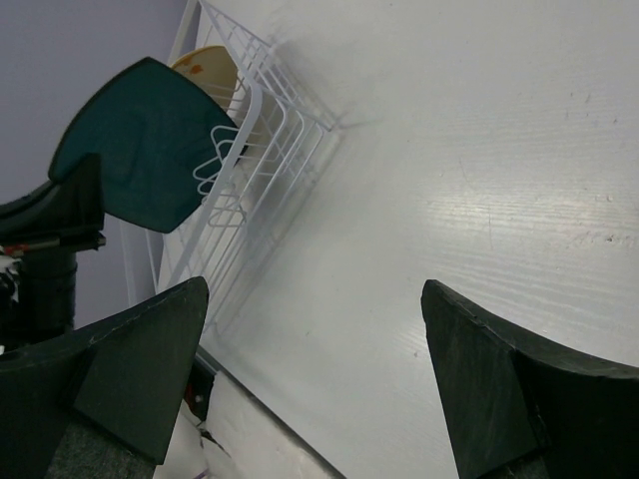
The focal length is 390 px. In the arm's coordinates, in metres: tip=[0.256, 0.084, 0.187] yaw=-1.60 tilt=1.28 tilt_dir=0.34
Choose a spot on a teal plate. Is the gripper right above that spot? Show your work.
Teal plate: at (139, 149)
Where the gripper would land: (525, 304)
Offset right in the image ≈ -0.334 m
Offset up in the image ≈ 0.182 m
Image right, in the arm's axes = (cos(yaw), sin(yaw)) = (cos(-1.60), sin(-1.60)) = (-0.029, -1.000)
Image up, in the arm's axes = (-sin(yaw), cos(yaw)) = (1.000, -0.029)
Move = offset right · image right + offset up · image up = -0.334 · (-0.029, -1.000) + 0.182 · (1.000, -0.029) = (0.192, 0.329) m
Target = tip + move = (0.256, 0.084) + (0.192, 0.329) = (0.448, 0.413) m
Length of the move = √(0.192² + 0.329²) = 0.381 m
Lined up (within 0.02 m)? 0.381 ≥ 0.02, so no
